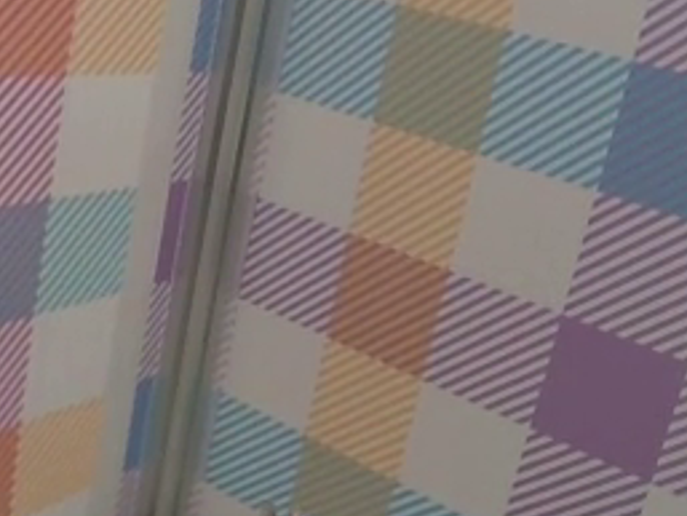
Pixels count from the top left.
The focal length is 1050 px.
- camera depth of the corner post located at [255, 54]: 81 centimetres
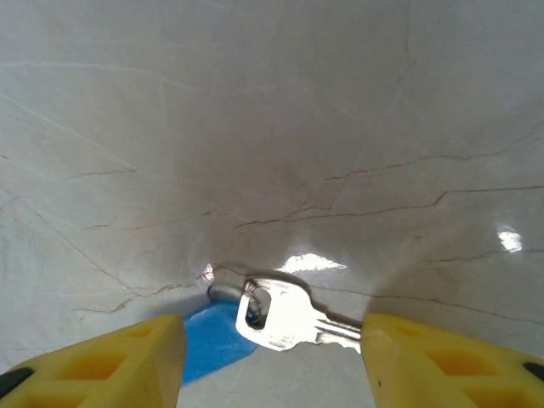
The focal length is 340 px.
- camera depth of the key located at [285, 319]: 10 centimetres
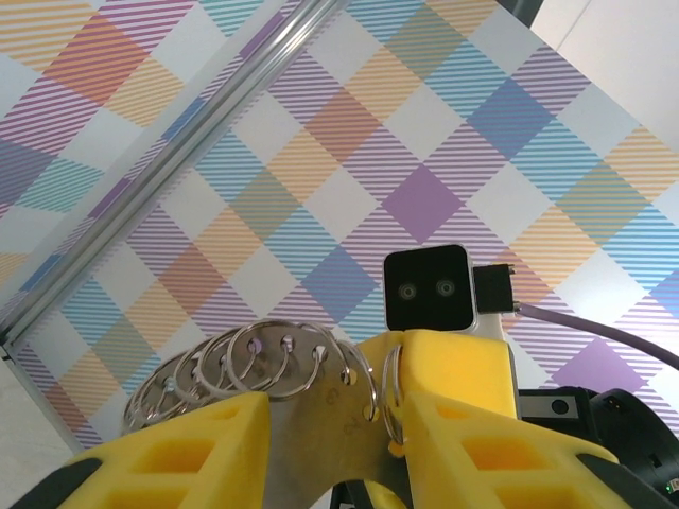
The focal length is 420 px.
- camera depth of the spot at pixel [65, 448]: 63 centimetres
